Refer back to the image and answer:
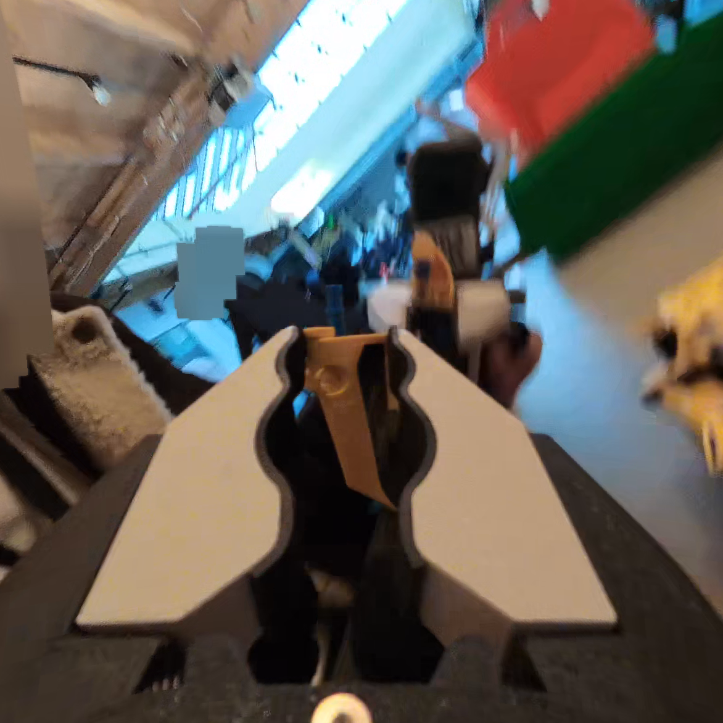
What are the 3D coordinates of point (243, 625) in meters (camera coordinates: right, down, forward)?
(-0.017, 0.038, 0.068)

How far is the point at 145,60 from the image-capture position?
4.563 metres

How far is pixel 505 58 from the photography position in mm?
1008

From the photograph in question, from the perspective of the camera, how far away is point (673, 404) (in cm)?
21.1

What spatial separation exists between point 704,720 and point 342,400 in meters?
0.106

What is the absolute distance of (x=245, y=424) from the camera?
0.096 m

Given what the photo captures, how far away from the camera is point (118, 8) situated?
3695 millimetres

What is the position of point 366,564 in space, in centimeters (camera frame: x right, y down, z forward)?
(0.2, 12.7, 30.0)

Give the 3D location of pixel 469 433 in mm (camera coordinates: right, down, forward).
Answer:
(20, 14, 94)

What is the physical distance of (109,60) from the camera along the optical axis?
4.228m

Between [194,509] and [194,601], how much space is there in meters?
0.016

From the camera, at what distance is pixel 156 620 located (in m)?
0.061

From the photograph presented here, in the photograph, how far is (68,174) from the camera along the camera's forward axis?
4685 mm

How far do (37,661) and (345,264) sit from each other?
406.9cm

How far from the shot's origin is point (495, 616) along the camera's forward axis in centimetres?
6.2

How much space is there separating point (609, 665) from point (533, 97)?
116.1 centimetres
